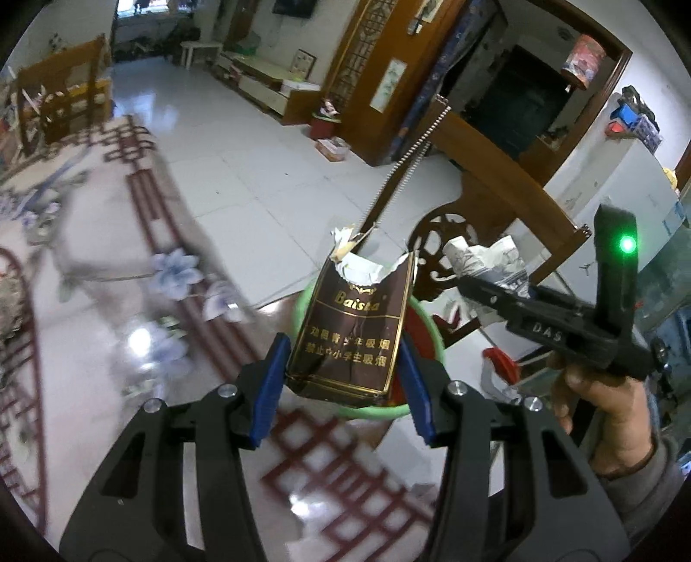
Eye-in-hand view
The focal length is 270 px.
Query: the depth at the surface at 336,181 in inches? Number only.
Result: 73.0
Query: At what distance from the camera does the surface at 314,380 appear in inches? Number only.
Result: 4.1
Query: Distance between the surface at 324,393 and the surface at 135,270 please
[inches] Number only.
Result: 9.9
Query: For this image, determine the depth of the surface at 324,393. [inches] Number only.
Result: 4.1
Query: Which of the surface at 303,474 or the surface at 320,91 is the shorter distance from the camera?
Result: surface at 303,474
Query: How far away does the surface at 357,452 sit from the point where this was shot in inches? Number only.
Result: 7.9
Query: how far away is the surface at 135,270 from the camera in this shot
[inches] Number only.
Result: 8.8
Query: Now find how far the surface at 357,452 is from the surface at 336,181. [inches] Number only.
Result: 72.5
